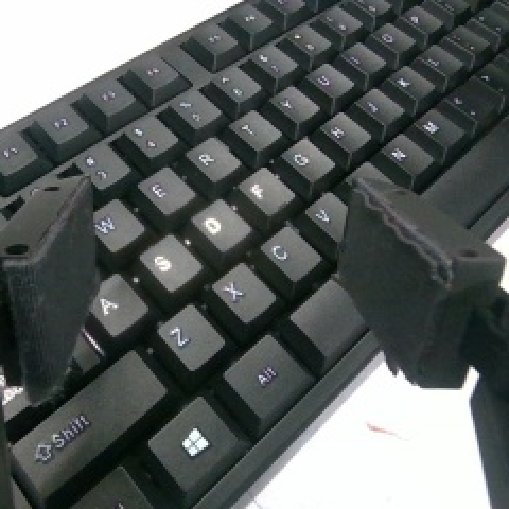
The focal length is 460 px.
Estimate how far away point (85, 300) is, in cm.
9.2
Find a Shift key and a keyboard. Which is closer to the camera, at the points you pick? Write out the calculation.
Shift key: at (64, 452), depth ≈ 10.3 cm
Keyboard: at (437, 96), depth ≈ 16.7 cm
Compare the depths: 10.3 < 16.7
Closer to the camera: Shift key
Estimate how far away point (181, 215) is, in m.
0.135
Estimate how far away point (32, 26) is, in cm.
20.0
